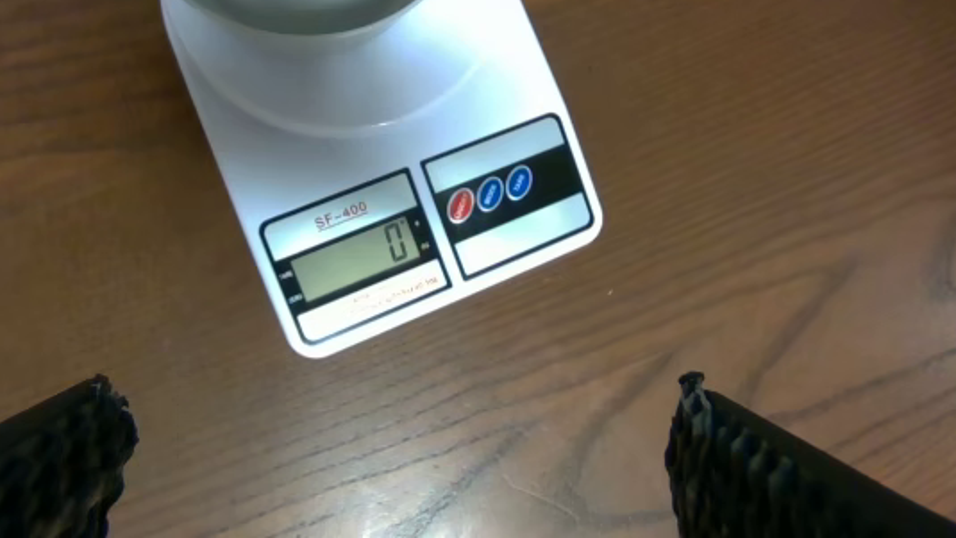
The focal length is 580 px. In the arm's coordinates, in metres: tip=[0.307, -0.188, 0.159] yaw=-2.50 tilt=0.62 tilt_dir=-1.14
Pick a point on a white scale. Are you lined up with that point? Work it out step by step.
White scale: at (410, 204)
Spot straight below the gripper: (346, 350)
Offset right in the image ≈ 0.025 m
Offset up in the image ≈ 0.061 m
Image right, in the arm's axes = (cos(yaw), sin(yaw)) = (cos(-2.50), sin(-2.50)) = (-0.801, -0.598)
Image up, in the arm's axes = (-sin(yaw), cos(yaw)) = (0.598, -0.801)
Move = offset right * image right + offset up * image up = 0.025 * (-0.801, -0.598) + 0.061 * (0.598, -0.801) = (0.016, -0.064) m
New position = tip + move = (0.307, -0.188) + (0.016, -0.064) = (0.323, -0.252) m
Distance to move = sqrt(0.016^2 + (-0.064)^2) = 0.066 m
Lined up (within 0.02 m)? 0.066 >= 0.02, so no
